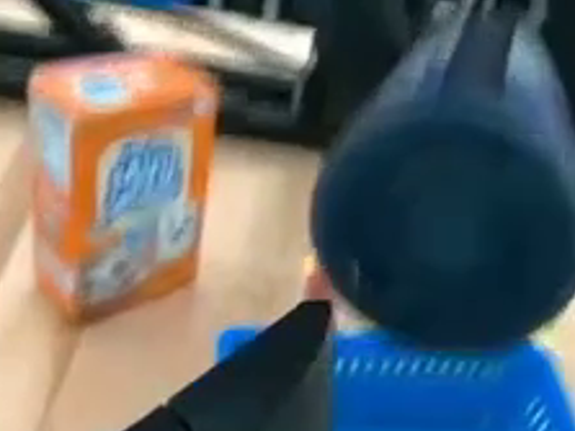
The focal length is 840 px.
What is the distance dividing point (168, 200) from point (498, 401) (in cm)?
18.5

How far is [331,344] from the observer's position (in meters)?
0.09

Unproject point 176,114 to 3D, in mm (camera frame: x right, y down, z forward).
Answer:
(-49, -46, 387)

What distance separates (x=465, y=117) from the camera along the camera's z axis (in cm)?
9.4

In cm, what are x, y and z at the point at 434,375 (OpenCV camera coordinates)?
(6.8, 7.3, 37.9)

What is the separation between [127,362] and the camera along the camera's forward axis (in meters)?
0.41

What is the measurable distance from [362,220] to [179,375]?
0.32 m

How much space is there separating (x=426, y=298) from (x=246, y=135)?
48.3cm

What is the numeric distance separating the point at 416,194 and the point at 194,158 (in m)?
0.32

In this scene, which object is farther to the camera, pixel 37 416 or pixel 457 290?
pixel 37 416

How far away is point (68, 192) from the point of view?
381 millimetres

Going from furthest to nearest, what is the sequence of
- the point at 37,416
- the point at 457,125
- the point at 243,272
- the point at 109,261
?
1. the point at 243,272
2. the point at 109,261
3. the point at 37,416
4. the point at 457,125

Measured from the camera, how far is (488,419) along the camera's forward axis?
38.8cm

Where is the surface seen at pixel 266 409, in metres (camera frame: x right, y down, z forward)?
(-0.002, 0.017, 0.074)

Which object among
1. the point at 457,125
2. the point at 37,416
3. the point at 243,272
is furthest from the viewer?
the point at 243,272

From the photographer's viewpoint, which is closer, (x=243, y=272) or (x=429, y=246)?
(x=429, y=246)

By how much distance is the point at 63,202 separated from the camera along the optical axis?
0.39 metres

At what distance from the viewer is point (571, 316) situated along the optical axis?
1.608 ft

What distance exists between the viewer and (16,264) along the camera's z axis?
0.45m

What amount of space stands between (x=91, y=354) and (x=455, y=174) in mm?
343

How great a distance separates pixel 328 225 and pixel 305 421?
28 mm

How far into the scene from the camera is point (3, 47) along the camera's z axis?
58.5 cm

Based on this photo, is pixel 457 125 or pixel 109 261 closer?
pixel 457 125
